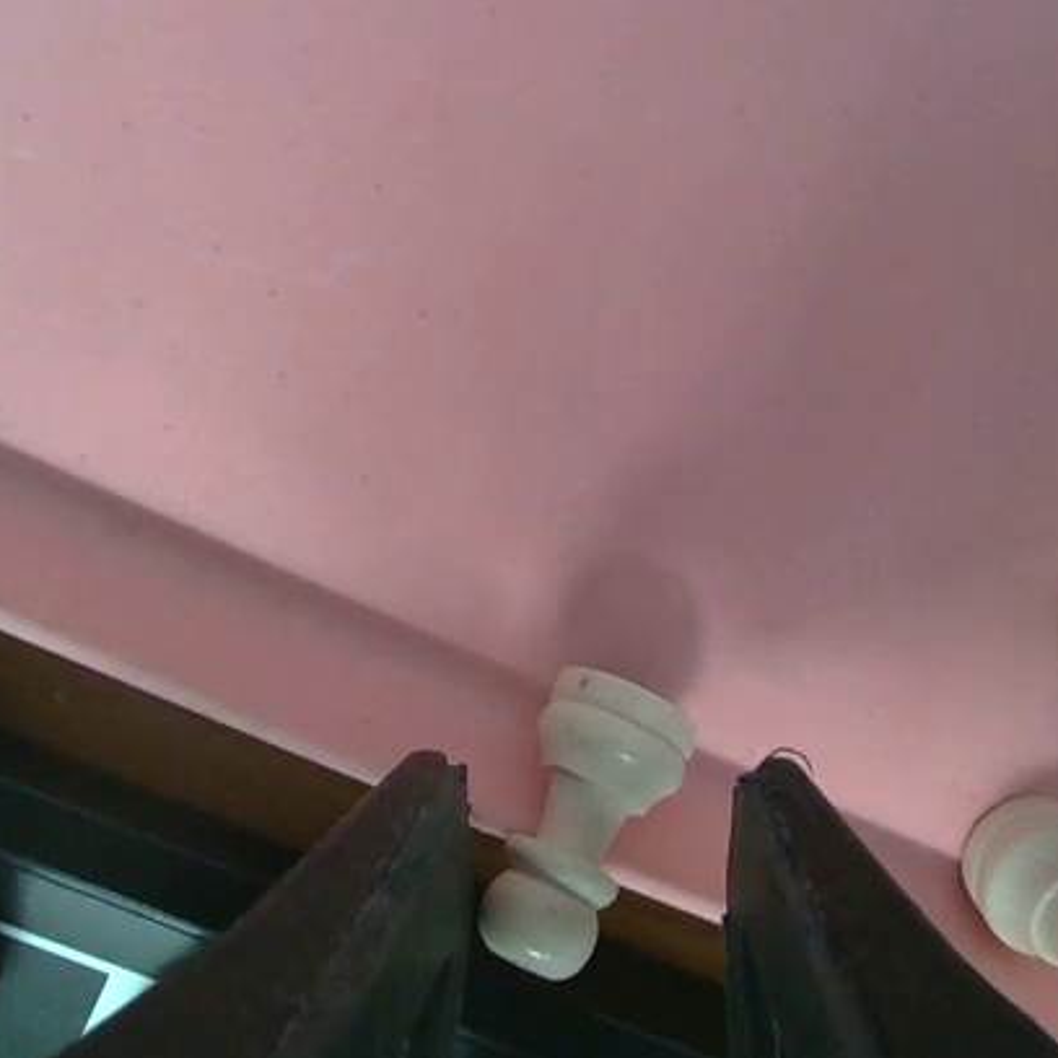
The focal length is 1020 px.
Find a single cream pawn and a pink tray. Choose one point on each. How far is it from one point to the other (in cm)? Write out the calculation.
Single cream pawn: pixel (579, 812), depth ~ 9.7 cm
Pink tray: pixel (418, 221), depth ~ 10.1 cm
Gap in the image plane ~ 6.0 cm
Depth gap = 10.1 - 9.7 = 0.4 cm
Total distance = sqrt(gap in the image plane**2 + depth gap**2) = sqrt(6.0**2 + 0.4**2) = 6.0 cm
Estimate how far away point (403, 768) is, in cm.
8.6
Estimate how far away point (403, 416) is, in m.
0.105
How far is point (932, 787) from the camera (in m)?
0.118
